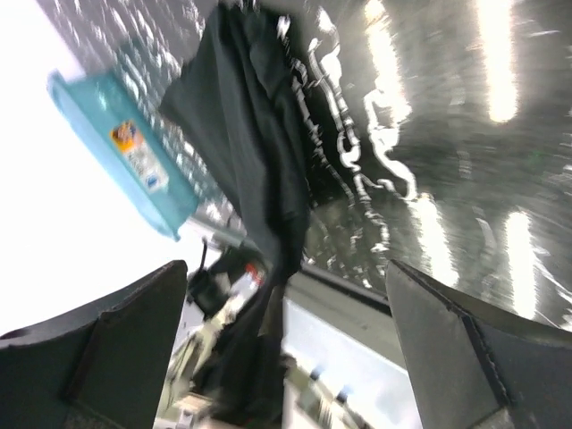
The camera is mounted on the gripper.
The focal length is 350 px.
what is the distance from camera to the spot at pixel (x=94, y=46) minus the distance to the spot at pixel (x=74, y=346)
50.6 centimeters

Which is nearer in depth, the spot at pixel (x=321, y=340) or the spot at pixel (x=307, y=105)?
The spot at pixel (x=307, y=105)

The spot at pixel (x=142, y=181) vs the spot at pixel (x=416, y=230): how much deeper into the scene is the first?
33.6 centimeters

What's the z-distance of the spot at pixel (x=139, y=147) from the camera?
61.9 centimeters

